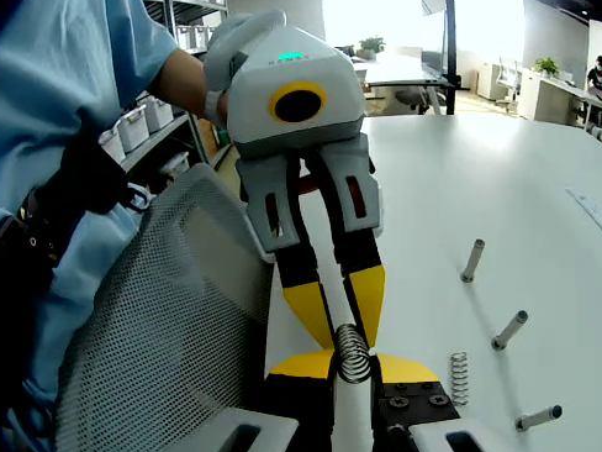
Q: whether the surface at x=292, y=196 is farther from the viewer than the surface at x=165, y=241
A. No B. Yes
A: A
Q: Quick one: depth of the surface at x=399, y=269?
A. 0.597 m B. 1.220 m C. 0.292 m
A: C
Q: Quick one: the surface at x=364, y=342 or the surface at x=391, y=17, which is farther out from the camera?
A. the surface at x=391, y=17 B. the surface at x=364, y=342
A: A
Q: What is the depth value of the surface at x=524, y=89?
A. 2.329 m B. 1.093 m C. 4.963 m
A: A
